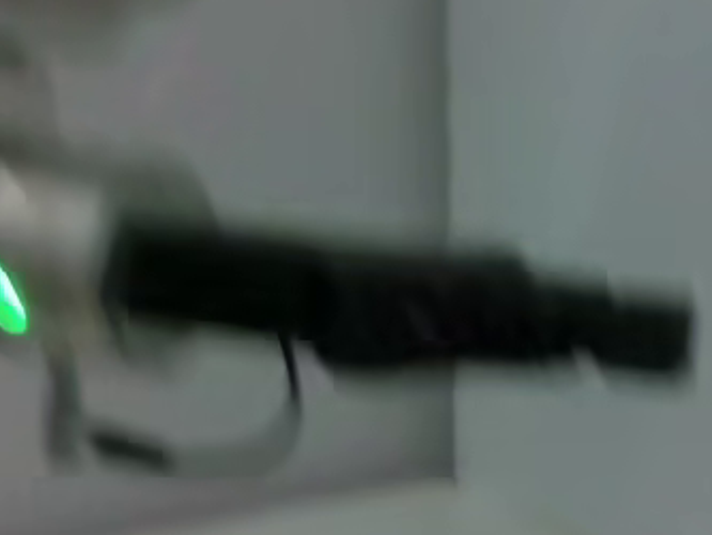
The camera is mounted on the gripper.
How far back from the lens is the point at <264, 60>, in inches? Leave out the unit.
31.7
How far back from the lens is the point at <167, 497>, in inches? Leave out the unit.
33.0
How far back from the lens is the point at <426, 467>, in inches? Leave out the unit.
35.8
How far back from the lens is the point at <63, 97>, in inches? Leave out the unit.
30.0
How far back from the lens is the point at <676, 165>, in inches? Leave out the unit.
26.0
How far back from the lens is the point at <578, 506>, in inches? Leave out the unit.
30.7
